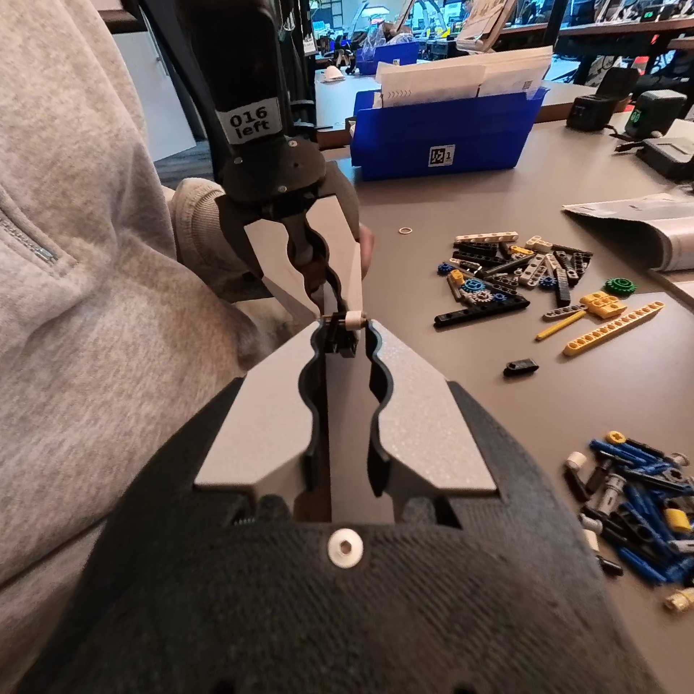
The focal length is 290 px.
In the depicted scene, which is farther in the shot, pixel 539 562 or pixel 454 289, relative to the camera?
pixel 454 289

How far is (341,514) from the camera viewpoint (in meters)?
0.163

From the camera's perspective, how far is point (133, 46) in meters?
2.858

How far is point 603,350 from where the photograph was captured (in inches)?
8.81

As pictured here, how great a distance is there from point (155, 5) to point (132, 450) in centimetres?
116.1

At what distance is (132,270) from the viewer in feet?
0.675

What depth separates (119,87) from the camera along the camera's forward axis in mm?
202

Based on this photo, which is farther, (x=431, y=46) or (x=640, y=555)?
(x=431, y=46)

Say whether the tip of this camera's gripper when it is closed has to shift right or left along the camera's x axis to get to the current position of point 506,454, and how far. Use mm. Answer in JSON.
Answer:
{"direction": "right", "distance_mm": 39}

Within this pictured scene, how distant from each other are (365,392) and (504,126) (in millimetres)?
503

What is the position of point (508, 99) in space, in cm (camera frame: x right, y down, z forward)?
(23.6, -36.3, 42.7)

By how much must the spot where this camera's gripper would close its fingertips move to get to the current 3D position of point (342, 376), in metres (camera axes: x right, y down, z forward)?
(-0.003, 0.038, 0.077)

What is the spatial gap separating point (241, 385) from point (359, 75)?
216.1 cm

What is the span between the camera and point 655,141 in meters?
0.472

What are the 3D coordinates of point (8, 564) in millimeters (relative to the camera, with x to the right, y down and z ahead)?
(-134, 86, 115)

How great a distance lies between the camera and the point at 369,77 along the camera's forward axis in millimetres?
1480

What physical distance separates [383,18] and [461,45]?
16.159ft

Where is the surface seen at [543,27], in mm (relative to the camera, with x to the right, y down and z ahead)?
(1951, -3170, 2887)

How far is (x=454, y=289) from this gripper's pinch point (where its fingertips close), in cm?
17.4

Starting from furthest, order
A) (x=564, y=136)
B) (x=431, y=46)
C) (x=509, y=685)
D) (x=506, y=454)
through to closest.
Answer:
(x=431, y=46)
(x=564, y=136)
(x=506, y=454)
(x=509, y=685)

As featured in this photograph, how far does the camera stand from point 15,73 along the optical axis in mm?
136

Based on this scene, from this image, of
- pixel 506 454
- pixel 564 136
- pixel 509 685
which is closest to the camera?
pixel 509 685

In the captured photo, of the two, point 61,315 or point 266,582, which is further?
point 61,315

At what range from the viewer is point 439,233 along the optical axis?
0.373 meters

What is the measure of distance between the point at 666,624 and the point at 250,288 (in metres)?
0.394

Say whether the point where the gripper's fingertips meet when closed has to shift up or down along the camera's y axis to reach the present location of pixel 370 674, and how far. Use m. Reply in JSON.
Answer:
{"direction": "down", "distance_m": 0.057}

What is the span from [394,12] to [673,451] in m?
6.912
